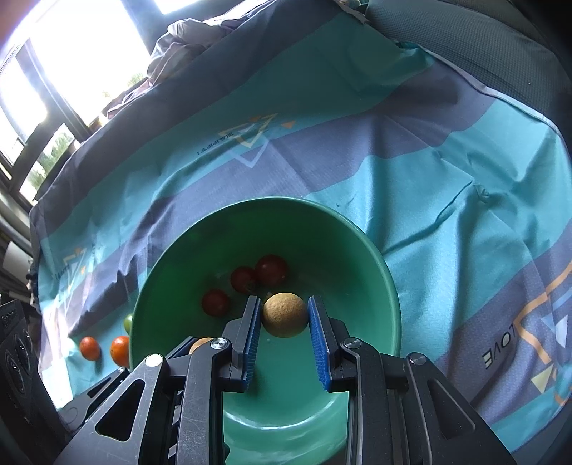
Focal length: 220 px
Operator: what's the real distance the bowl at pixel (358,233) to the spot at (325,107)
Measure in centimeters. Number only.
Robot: 38
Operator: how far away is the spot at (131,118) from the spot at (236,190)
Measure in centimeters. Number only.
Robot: 42
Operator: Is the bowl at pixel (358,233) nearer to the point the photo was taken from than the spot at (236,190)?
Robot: Yes.
